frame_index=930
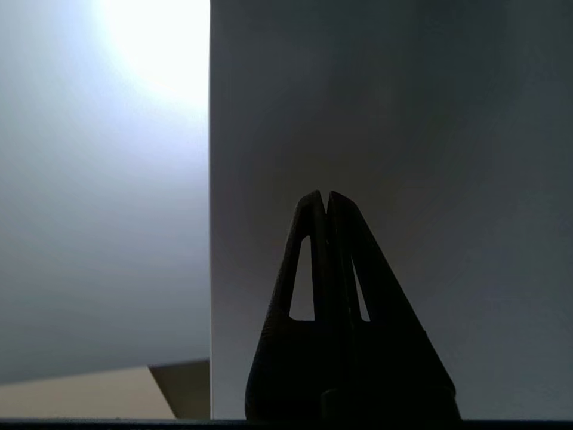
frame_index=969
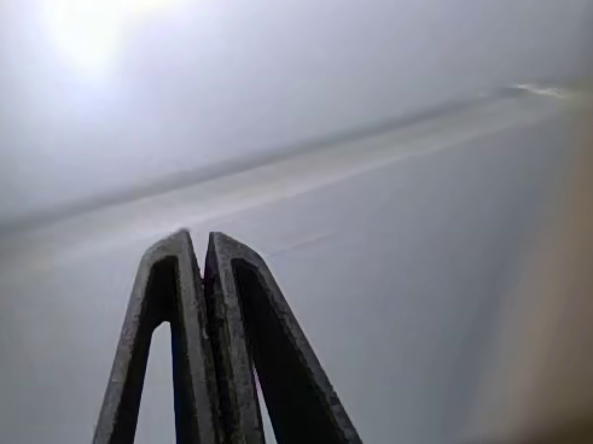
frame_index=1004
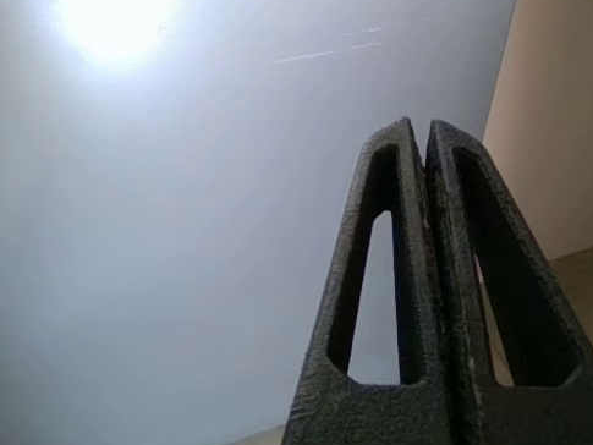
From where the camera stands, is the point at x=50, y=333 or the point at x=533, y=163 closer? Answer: In the comparison between the point at x=50, y=333 and the point at x=533, y=163, the closer to the camera is the point at x=50, y=333.
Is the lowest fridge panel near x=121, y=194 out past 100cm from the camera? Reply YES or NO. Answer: NO.
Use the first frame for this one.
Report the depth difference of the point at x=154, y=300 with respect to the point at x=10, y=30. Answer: Measured from the camera, the point at x=154, y=300 sits behind the point at x=10, y=30 by 17.1cm.
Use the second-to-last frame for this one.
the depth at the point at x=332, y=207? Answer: From where the picture was taken, the point at x=332, y=207 is about 60.9cm away.
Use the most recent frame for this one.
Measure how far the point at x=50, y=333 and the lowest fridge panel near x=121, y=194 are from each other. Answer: The 3D distance between the point at x=50, y=333 and the lowest fridge panel near x=121, y=194 comes to 19.3cm.
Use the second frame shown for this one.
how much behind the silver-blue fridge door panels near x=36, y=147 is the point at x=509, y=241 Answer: The range offset of the point at x=509, y=241 beyond the silver-blue fridge door panels near x=36, y=147 is 23.9cm.
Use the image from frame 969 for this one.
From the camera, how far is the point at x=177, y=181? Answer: The distance from the camera to the point at x=177, y=181 comes out to 53.7cm.
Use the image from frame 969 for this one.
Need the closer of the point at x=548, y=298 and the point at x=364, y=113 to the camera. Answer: Of the point at x=548, y=298 and the point at x=364, y=113, the lower depth value goes to the point at x=364, y=113.
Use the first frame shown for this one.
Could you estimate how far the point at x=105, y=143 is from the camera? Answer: The distance from the camera to the point at x=105, y=143 comes out to 47.6cm.
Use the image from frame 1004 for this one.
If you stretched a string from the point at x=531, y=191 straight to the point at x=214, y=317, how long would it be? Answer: Straight-line distance, the point at x=531, y=191 to the point at x=214, y=317: 46.4cm.
